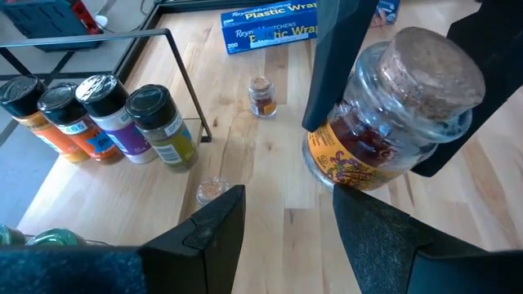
How far from the camera would you say the spice jar located at (414,89) is? (Unit: cm)
It's roughly 6.9 cm from the lens.
need width of the spice jar located at (414,89)
(Unit: cm)
I'd say 3.9 cm.
